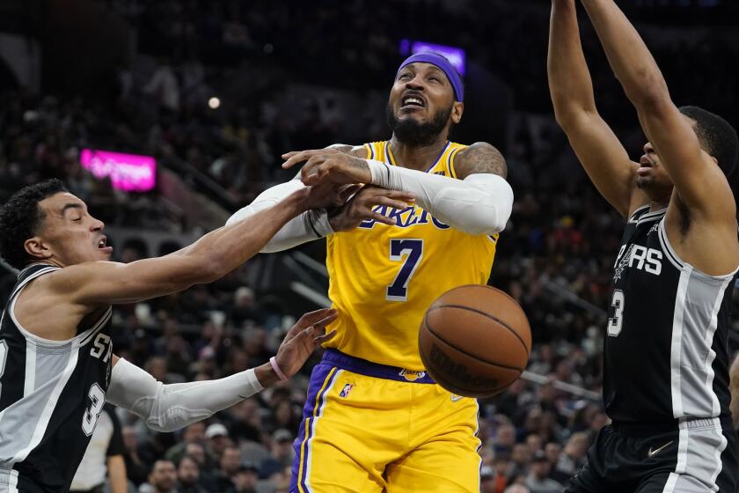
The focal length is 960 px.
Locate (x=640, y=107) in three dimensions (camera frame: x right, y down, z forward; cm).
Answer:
(105, -54, 371)

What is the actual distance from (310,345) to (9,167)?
10.1 metres

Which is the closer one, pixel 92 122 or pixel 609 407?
pixel 609 407

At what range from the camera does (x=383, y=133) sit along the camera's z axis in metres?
21.8

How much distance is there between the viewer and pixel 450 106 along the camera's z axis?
14.9ft

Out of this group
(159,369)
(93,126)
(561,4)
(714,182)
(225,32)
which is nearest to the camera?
(714,182)

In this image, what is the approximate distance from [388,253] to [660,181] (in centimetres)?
119

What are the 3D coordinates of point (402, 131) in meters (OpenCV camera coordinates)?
(0.15, -0.54, 4.46)

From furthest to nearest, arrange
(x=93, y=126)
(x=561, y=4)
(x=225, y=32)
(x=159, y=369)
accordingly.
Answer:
(x=225, y=32) → (x=93, y=126) → (x=159, y=369) → (x=561, y=4)

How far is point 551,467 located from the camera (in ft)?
34.5

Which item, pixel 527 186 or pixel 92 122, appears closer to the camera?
pixel 92 122

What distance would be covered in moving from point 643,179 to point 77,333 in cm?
239

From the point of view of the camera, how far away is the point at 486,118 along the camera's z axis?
25172 millimetres

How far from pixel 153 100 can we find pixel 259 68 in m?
3.45

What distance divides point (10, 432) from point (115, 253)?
10.2m

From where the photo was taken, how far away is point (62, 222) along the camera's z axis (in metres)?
4.01

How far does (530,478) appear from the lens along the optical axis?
10312 millimetres

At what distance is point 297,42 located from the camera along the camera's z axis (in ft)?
72.8

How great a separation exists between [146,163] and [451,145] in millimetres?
12608

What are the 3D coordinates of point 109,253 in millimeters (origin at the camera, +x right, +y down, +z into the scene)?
(-1123, 28, 4125)

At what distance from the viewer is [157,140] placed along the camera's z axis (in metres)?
17.5

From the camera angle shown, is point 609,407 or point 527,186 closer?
point 609,407

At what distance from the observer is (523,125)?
25.1m
